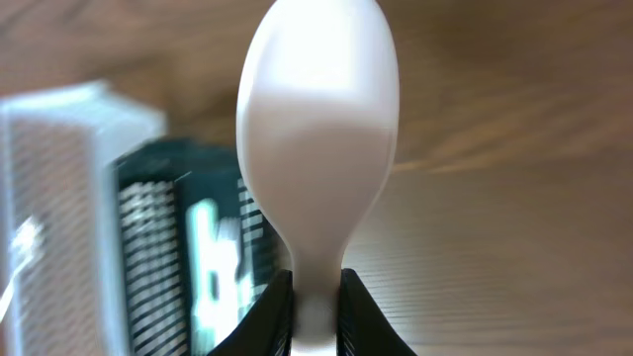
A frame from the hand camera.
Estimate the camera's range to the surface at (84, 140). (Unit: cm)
38.2

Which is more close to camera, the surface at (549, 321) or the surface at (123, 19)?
surface at (549, 321)

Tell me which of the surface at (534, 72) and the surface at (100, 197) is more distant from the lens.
surface at (100, 197)

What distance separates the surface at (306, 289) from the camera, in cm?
9.3

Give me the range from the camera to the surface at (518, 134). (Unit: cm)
28.4

